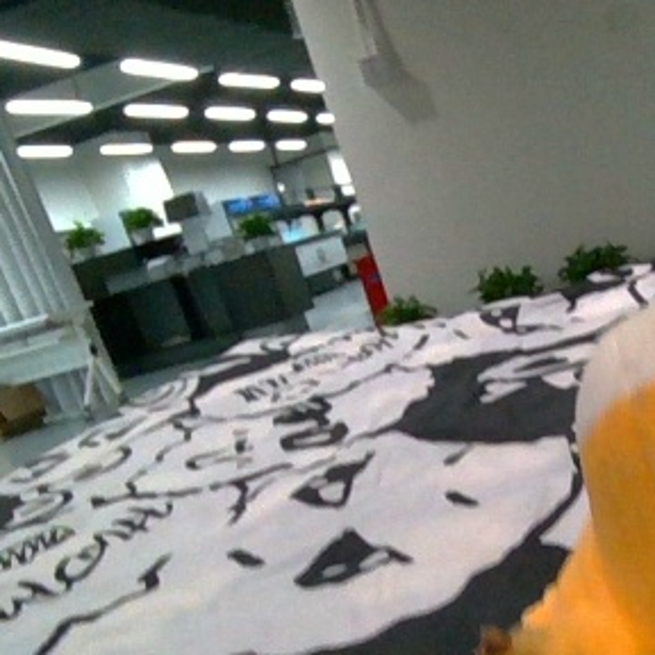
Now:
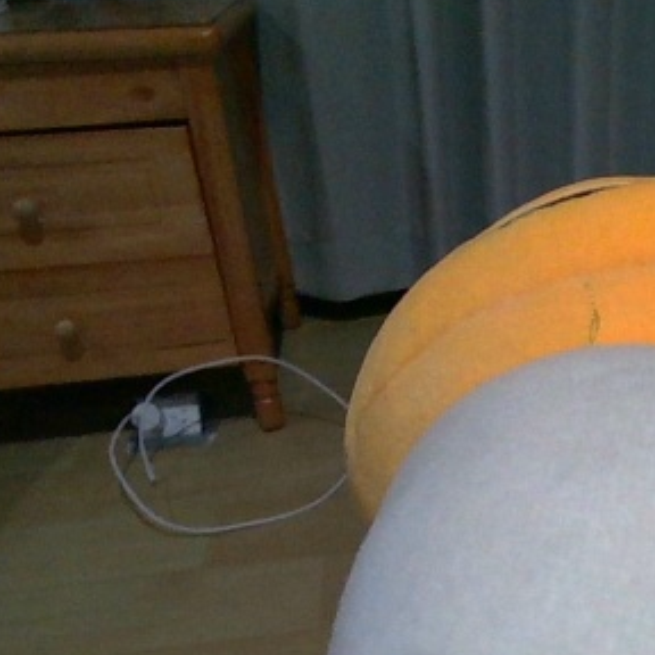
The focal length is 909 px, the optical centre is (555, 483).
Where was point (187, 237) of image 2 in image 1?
hidden
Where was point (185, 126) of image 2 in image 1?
hidden
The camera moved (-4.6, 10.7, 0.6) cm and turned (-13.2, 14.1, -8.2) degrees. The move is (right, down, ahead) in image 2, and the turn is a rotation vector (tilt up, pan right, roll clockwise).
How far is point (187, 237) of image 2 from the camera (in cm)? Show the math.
Same point in image 1: hidden, so can't triangulate
Depth by eye ≈ 106.5 cm
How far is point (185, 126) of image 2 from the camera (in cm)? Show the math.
Same point in image 1: hidden, so can't triangulate
Depth by eye ≈ 101.5 cm
